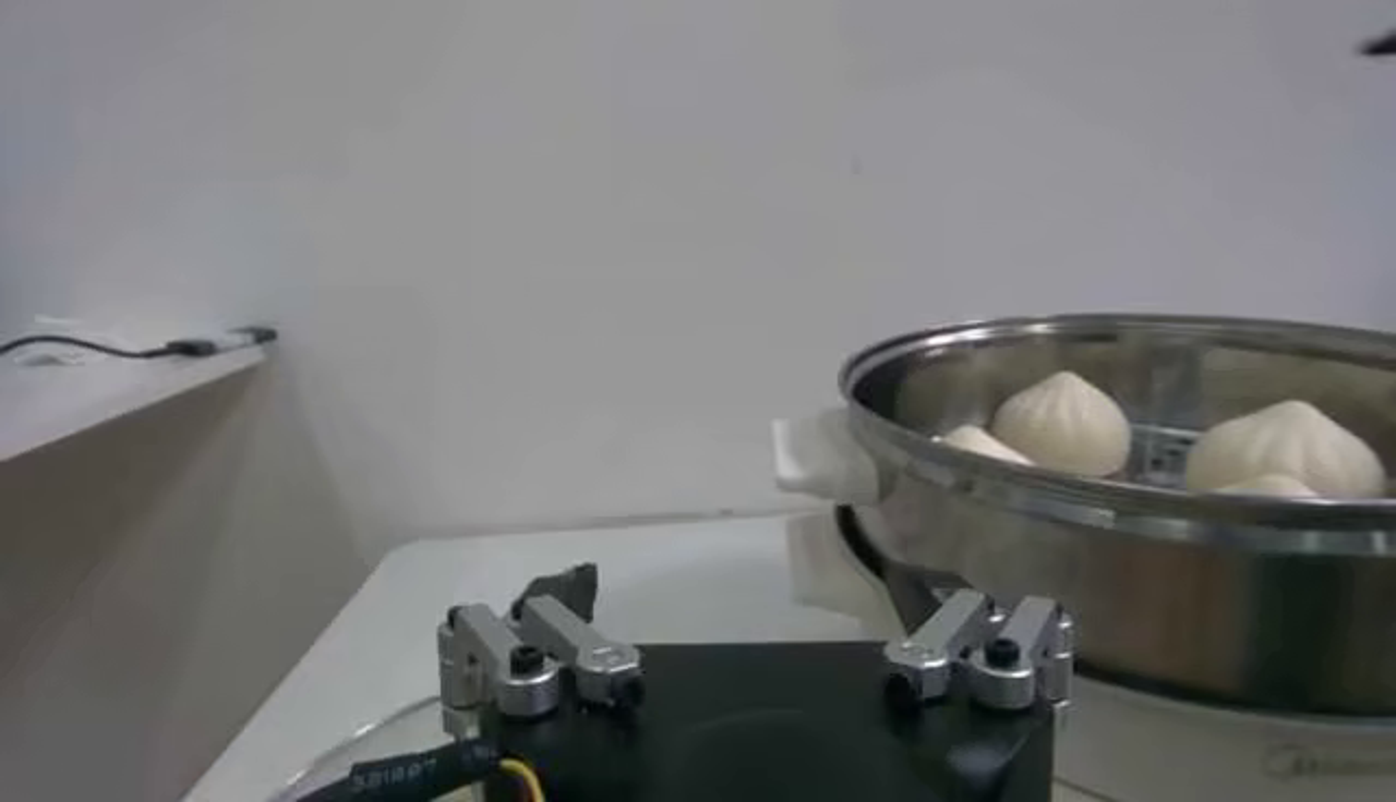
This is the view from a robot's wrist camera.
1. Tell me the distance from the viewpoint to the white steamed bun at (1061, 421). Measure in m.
Depth: 0.397 meters.
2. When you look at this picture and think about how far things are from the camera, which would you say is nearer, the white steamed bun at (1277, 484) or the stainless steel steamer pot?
Should be the stainless steel steamer pot.
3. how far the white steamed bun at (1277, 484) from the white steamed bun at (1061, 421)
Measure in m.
roughly 0.101 meters
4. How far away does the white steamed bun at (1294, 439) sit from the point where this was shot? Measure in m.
0.332 meters or so.
